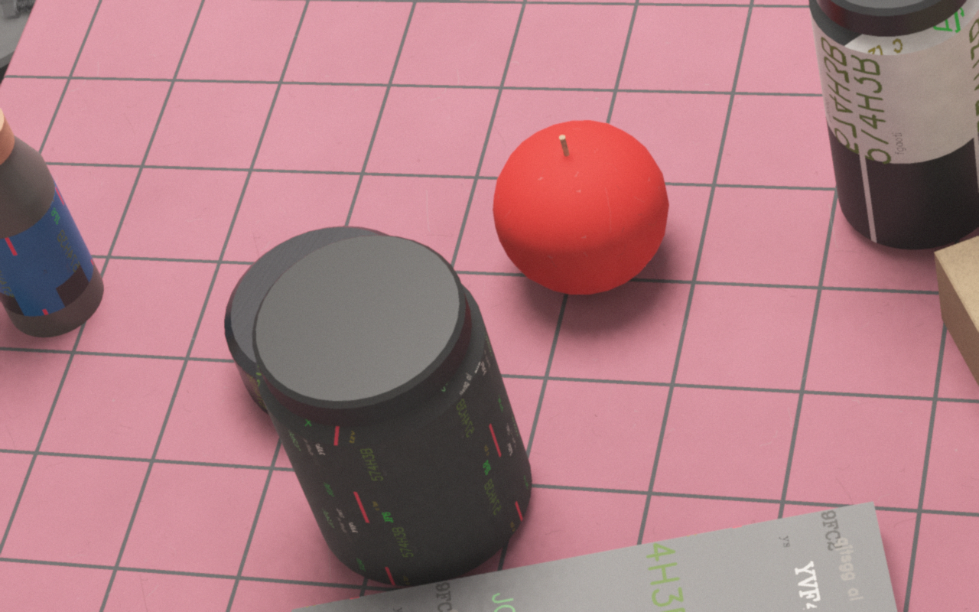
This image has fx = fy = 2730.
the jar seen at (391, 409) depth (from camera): 96.1 cm
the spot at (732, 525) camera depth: 103.6 cm
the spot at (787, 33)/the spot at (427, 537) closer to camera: The spot at (427, 537)
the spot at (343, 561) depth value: 105.0 cm
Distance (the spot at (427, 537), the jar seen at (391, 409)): 7.5 cm
